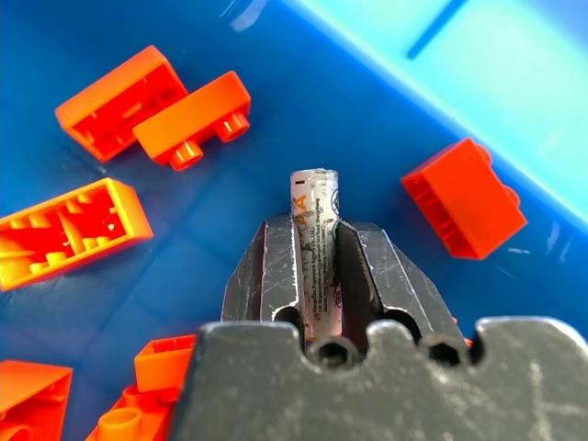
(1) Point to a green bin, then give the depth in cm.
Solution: Not visible
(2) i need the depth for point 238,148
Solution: 12.5 cm
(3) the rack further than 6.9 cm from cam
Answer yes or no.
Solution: Not in frame
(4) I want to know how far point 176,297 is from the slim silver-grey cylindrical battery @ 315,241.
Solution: 5.8 cm
